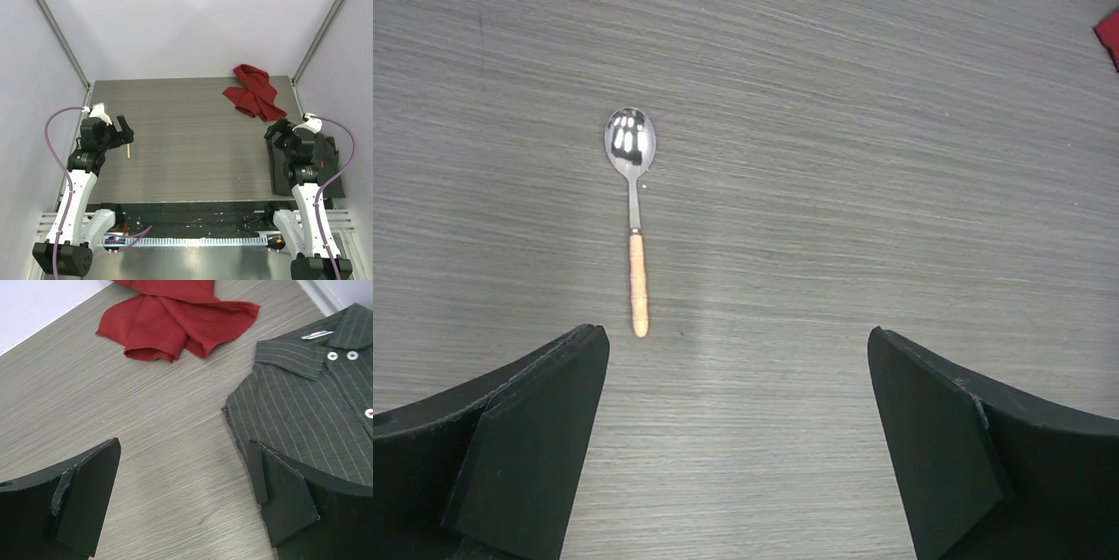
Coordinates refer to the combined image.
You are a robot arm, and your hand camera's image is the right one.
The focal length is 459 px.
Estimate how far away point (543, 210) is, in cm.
33.1
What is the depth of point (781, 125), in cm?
39.0
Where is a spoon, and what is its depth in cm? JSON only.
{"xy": [635, 221], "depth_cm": 34.5}
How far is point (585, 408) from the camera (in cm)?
12.9
